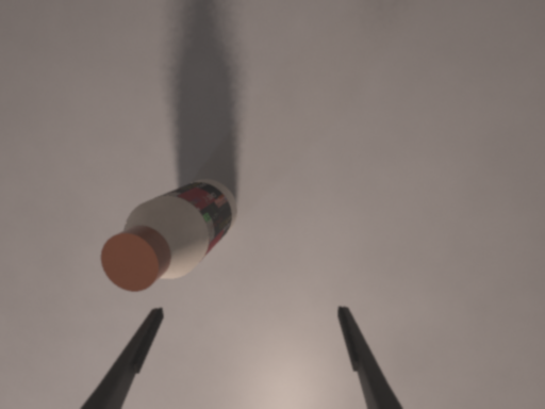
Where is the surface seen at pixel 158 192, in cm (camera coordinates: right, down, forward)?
(-9.2, -1.0, 26.5)

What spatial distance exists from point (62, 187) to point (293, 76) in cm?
21.2

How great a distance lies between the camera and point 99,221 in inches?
11.01

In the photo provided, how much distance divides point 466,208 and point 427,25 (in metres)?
0.12

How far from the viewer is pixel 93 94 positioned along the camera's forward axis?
0.26 m

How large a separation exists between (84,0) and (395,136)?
0.24 meters

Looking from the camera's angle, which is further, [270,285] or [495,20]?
[270,285]

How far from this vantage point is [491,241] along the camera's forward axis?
232 millimetres

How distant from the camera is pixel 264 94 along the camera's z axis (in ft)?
0.77

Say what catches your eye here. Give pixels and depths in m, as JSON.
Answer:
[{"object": "bottle", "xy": [168, 234], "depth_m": 0.170}]

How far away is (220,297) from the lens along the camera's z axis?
10.92 inches

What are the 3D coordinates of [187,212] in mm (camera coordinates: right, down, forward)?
(-47, 4, 183)

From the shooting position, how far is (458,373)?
0.26 meters

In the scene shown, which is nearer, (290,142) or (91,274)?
(290,142)

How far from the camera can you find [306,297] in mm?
265

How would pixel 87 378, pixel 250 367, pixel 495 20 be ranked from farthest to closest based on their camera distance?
pixel 87 378
pixel 250 367
pixel 495 20

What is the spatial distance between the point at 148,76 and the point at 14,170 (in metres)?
0.15

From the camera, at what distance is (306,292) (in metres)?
0.26
